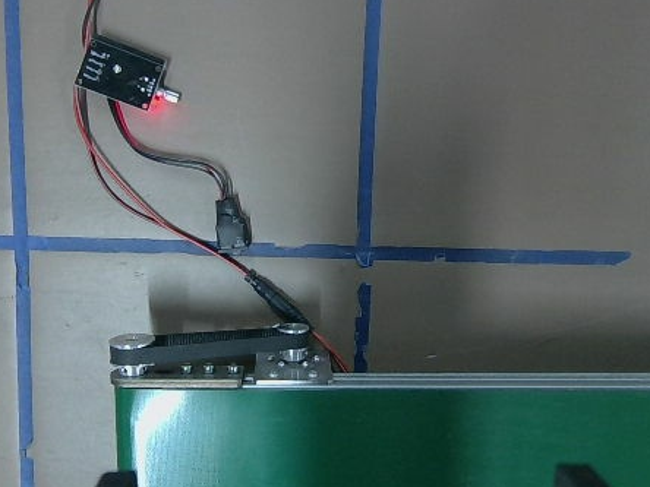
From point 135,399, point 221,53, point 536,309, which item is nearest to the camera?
point 135,399

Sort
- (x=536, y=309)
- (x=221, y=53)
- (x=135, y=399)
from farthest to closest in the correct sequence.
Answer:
(x=536, y=309), (x=221, y=53), (x=135, y=399)

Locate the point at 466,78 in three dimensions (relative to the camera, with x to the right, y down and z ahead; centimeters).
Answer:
(9.5, -11.2, 46.6)

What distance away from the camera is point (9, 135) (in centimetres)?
45.6

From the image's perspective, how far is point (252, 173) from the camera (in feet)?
1.536

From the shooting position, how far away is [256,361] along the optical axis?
0.437 metres

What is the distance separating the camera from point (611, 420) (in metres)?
0.429

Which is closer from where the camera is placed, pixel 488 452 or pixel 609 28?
pixel 488 452

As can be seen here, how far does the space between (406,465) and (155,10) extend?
0.338 meters

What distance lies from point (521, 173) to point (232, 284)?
0.709ft

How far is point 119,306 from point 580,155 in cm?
33.9

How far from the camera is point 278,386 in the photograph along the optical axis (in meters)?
0.418

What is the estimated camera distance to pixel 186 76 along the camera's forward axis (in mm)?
456

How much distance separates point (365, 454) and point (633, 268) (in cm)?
23.3

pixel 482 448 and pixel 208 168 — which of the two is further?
pixel 208 168

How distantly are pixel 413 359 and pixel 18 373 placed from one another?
11.26 inches

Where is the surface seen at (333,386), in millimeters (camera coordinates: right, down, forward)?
(5, 88, 419)

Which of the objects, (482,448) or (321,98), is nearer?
(482,448)

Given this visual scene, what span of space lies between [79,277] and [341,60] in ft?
0.778

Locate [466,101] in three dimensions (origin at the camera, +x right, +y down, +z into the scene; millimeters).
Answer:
(96, -97, 468)

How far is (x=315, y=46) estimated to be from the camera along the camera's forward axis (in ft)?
1.501

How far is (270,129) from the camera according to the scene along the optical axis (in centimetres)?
46.4

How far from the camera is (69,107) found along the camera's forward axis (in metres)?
0.455
